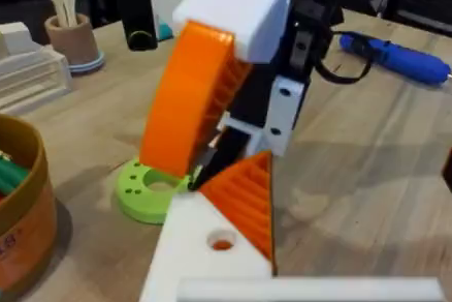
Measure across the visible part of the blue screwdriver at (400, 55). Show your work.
Physical span ≈ 4.3 cm
Edges: (395, 71), (403, 47)
Apparent span = √((403 - 395)² + (71 - 47)²) = 25 px
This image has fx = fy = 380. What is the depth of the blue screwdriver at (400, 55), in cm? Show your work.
Distance from the camera = focal length × physical span / apparent span = 380 × 4.3 / 25 = 65.4 cm
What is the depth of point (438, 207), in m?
0.410
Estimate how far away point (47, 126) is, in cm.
45.1
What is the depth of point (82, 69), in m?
0.547
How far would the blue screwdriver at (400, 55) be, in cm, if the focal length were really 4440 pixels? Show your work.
Distance from the camera = focal length × physical span / apparent span = 4440 × 4.3 / 25 = 763.7 cm
